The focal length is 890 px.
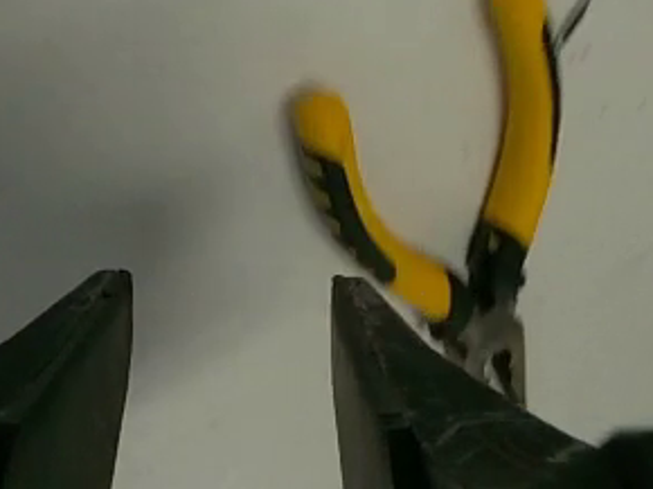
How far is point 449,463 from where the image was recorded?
73 mm

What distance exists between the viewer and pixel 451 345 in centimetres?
27.7

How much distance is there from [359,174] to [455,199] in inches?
1.87

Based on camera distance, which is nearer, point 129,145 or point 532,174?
point 129,145

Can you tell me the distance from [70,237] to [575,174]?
157 millimetres

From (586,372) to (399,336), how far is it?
239 mm

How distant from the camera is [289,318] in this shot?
0.793 ft

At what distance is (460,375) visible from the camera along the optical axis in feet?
0.33

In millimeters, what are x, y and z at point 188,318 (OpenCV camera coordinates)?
(-35, 19, 223)

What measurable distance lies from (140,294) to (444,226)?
0.300 feet

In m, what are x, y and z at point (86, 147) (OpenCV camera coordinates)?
(-0.051, -0.021, 0.185)

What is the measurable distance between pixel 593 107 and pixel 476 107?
4.6 centimetres

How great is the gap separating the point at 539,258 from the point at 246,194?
114 millimetres

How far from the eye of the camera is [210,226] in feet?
0.70

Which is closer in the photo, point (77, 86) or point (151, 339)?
point (77, 86)

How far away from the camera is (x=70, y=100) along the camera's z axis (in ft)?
0.58

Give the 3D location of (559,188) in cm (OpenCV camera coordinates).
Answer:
(7.1, -1.7, 27.5)

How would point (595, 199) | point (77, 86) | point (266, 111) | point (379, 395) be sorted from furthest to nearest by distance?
point (595, 199) → point (266, 111) → point (77, 86) → point (379, 395)

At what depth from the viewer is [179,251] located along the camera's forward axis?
21.1 cm

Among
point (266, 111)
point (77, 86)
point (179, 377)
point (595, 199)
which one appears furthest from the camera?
point (595, 199)

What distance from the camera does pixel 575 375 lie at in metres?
0.33

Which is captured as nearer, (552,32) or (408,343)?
(408,343)

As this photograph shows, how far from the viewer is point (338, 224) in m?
0.22
